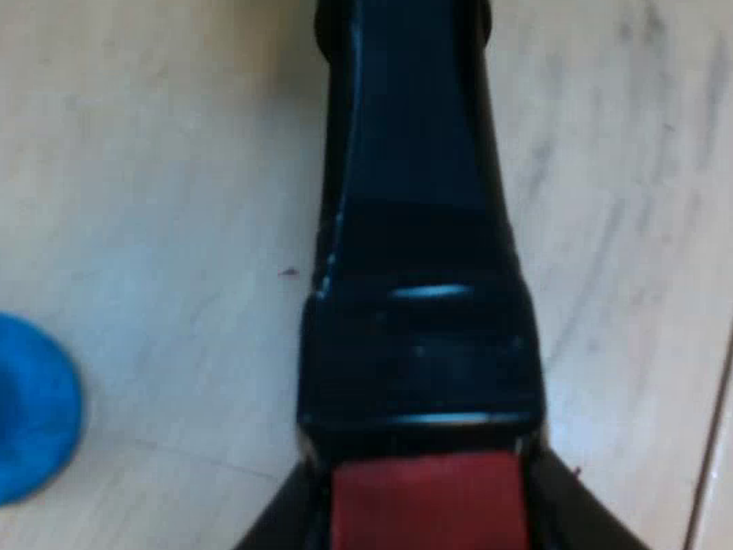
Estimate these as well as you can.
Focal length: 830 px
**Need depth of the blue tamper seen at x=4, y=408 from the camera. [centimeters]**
~20.1 centimeters.

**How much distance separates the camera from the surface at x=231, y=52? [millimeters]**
~253 millimeters.

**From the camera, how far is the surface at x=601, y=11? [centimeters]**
~25.6 centimeters.

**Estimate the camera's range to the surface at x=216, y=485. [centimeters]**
~21.8 centimeters.

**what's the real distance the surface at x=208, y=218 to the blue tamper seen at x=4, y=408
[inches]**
~2.9 inches.

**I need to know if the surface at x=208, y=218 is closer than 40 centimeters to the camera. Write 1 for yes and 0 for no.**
1

